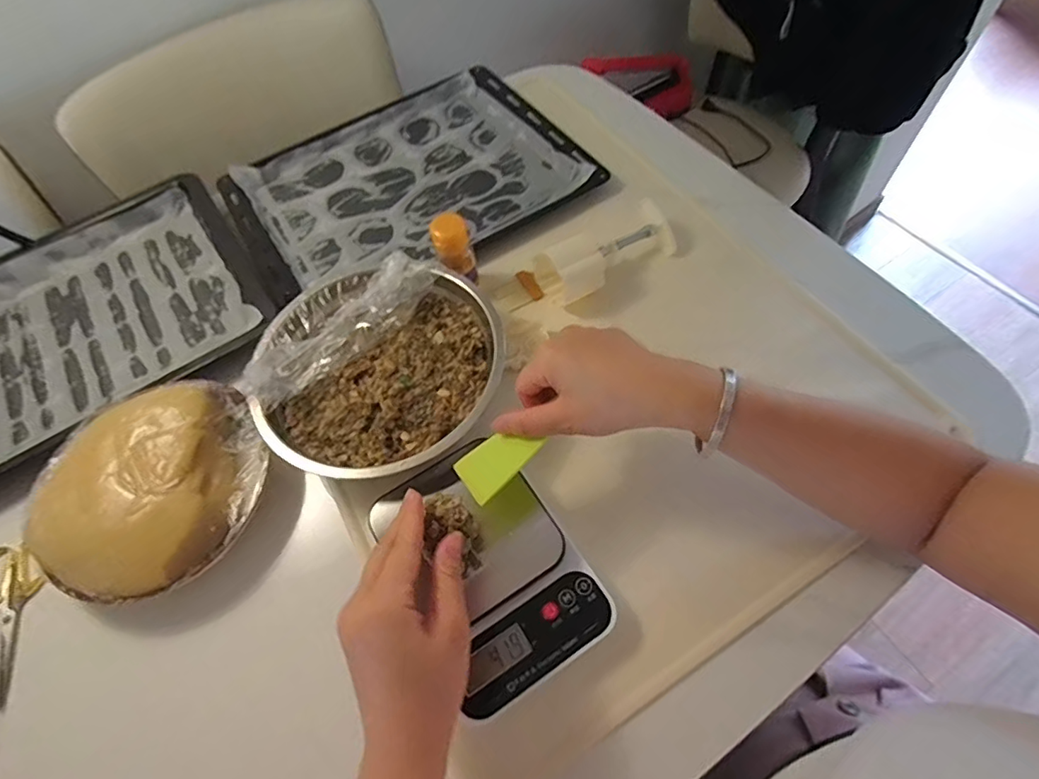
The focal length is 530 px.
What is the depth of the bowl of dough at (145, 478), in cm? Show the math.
Endpoints: (31, 490), (262, 490)
True size ≈ 19.7 cm
Size in pixels = 262 - 31 = 231 px
Distance = focal length * true size / size in pixels = 530 * 19.7 / 231 = 45.2 cm
